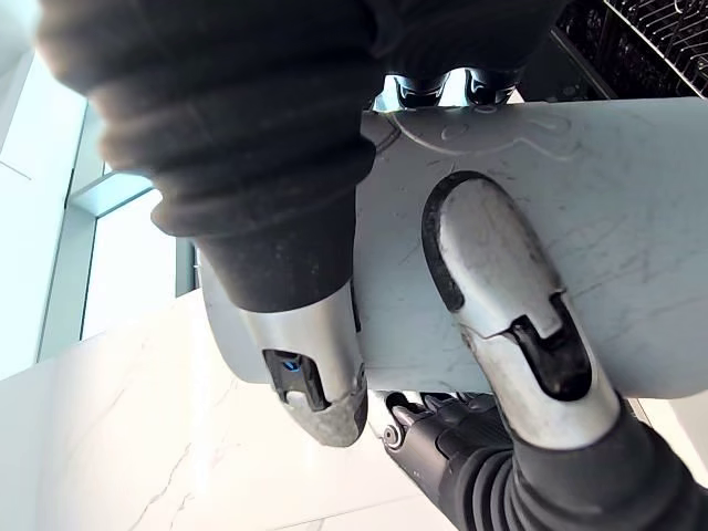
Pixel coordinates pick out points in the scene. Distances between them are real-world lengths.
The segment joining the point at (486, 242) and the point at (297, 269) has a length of 4 centimetres.
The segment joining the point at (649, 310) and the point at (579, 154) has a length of 4 centimetres.
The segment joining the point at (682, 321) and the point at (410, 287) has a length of 6 centimetres.
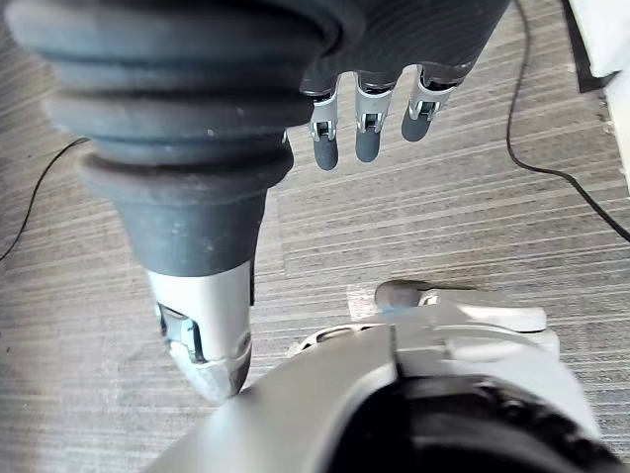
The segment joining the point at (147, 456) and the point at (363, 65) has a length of 85 centimetres.
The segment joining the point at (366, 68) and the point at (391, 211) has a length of 53 centimetres.
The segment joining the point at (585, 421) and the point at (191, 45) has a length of 15 centimetres.
